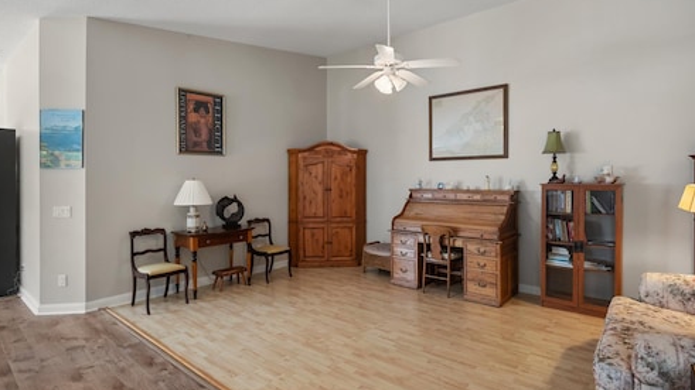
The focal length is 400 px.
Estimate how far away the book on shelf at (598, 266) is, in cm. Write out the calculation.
Edges: (583, 264), (612, 267)
True size ≈ 28.4 cm
Size in pixels = √((612 − 583)² + (267 − 264)²) = 29 px
Distance from the camera = focal length × true size ÷ size in pixels = 400 × 28.4 ÷ 29 = 391.7 cm
